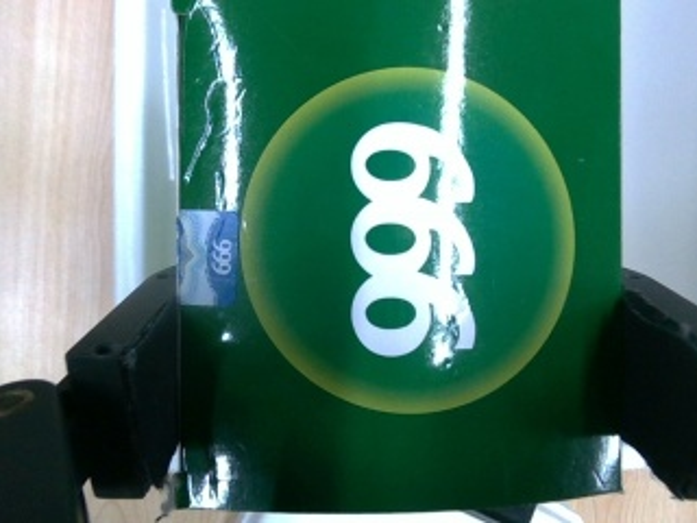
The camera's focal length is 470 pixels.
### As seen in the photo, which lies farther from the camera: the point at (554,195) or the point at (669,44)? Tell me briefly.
It would be the point at (669,44).

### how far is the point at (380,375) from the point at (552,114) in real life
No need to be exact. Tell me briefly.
roughly 0.04 metres

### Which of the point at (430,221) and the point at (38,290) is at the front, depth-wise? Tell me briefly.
The nearer one is the point at (430,221).

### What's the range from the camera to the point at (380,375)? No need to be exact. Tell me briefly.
It's 0.07 metres away.

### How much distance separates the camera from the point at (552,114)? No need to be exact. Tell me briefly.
I'd say 0.07 metres.

